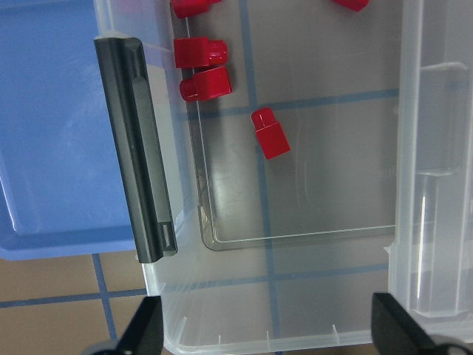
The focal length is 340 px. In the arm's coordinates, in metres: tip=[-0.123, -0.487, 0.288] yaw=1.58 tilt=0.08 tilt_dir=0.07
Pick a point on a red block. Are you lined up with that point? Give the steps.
Red block: at (270, 133)
Going straight down, the gripper lands at: (248, 178)
Offset right in the picture ≈ 0.026 m
Offset up in the picture ≈ 0.062 m
Picture right, in the arm's axes = (cos(yaw), sin(yaw)) = (cos(1.58), sin(1.58)) = (-0.009, 1.000)
Picture up, in the arm's axes = (-sin(yaw), cos(yaw)) = (-1.000, -0.009)
Move = offset right × picture right + offset up × picture up = 0.026 × (-0.009, 1.000) + 0.062 × (-1.000, -0.009) = (-0.062, 0.025) m
Target = tip + move = (-0.123, -0.487) + (-0.062, 0.025) = (-0.185, -0.462) m
Distance to move = √((-0.062)² + 0.025²) = 0.067 m
Lined up (within 0.02 m)? 0.067 ≥ 0.02, so no
